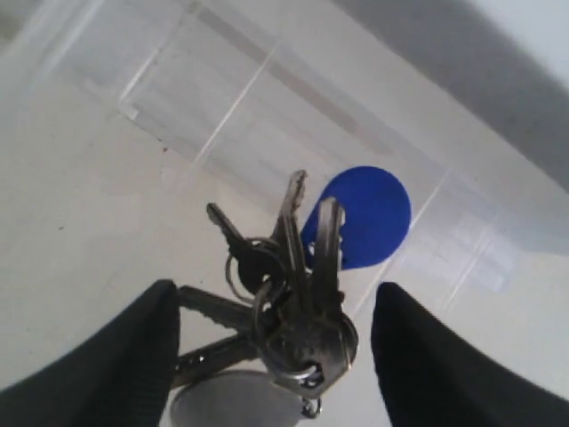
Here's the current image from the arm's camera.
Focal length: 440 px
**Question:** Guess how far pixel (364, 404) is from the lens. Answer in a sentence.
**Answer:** The camera sees pixel (364, 404) at a depth of 29.7cm.

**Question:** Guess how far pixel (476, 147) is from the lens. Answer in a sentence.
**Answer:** The camera sees pixel (476, 147) at a depth of 33.7cm.

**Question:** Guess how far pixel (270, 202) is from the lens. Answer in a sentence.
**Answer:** The camera sees pixel (270, 202) at a depth of 28.7cm.

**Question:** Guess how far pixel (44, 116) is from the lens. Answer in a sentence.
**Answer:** The camera sees pixel (44, 116) at a depth of 25.2cm.

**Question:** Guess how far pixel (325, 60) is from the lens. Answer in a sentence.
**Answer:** The camera sees pixel (325, 60) at a depth of 30.4cm.

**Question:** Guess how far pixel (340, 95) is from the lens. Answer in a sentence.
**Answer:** The camera sees pixel (340, 95) at a depth of 30.6cm.

